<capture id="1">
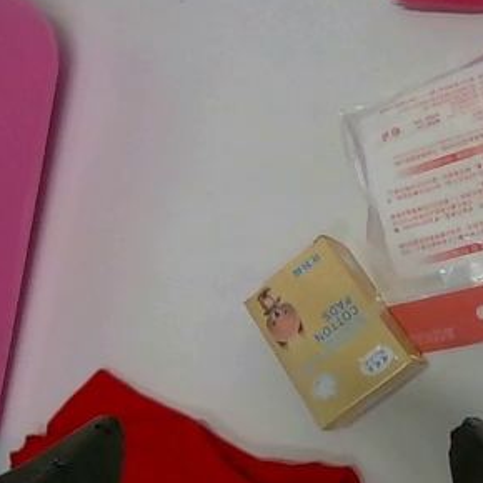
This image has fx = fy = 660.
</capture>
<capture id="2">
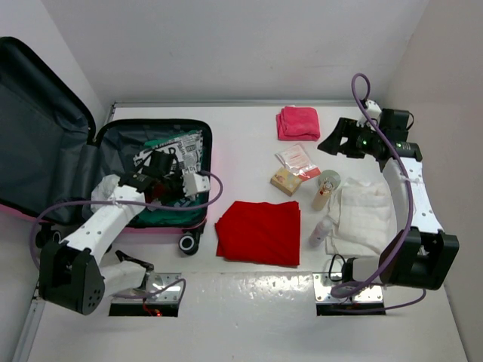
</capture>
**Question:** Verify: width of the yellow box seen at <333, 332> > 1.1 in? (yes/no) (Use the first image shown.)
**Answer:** yes

